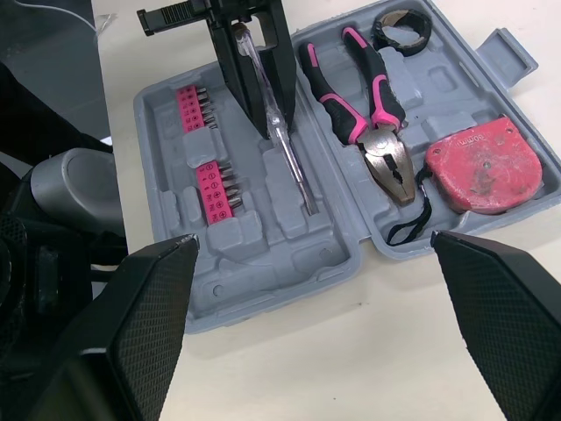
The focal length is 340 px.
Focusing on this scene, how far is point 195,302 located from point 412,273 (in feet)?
0.431

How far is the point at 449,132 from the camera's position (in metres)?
0.224

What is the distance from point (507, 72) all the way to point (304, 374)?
0.228 meters

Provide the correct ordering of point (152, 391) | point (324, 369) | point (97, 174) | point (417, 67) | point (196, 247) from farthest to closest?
point (97, 174) → point (417, 67) → point (324, 369) → point (196, 247) → point (152, 391)

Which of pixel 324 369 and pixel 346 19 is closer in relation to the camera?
pixel 324 369

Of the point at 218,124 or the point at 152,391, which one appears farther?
the point at 218,124

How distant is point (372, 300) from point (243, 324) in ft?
0.253

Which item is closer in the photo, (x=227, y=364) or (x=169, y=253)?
(x=169, y=253)

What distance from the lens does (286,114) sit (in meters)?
0.220

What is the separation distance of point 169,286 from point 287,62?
0.171m

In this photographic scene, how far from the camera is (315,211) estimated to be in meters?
0.218

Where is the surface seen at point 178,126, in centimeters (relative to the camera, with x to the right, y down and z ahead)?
(-8.0, -6.6, 26.9)

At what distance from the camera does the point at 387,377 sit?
0.600 feet

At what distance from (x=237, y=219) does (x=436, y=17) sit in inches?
8.46

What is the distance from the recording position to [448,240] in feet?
0.297

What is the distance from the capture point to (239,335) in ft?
0.668

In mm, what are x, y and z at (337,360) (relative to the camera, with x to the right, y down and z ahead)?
(30, 82, 190)

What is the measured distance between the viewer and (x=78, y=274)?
309 mm

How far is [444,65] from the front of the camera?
251mm

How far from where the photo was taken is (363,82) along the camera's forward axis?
25.8cm

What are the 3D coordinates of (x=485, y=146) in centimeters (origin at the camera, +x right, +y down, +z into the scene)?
(12.5, -4.0, 21.1)

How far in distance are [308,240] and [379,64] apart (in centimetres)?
14.1

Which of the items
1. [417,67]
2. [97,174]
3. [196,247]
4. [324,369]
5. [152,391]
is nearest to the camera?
[152,391]
